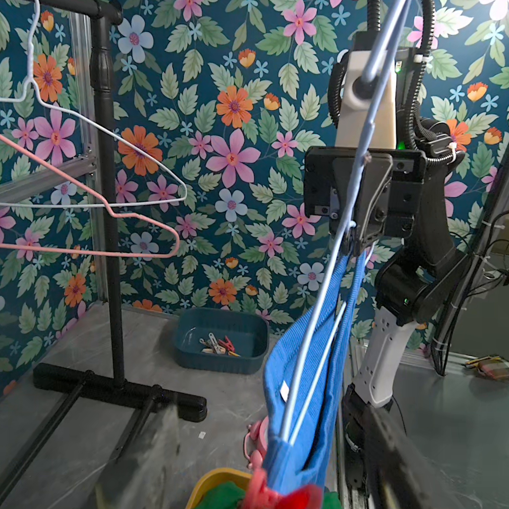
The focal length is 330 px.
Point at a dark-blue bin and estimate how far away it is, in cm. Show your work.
Pixel: (201, 322)
Endpoints: (217, 370), (224, 310)
Apparent size = √((224 − 217)² + (370 − 310)²) = 60 px
Actual size ≈ 17.3 cm
Distance = focal length × actual size / apparent size = 330 × 17.3 / 60 = 95.2 cm
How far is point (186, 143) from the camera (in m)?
0.878
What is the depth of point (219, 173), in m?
0.898
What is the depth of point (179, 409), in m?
0.726
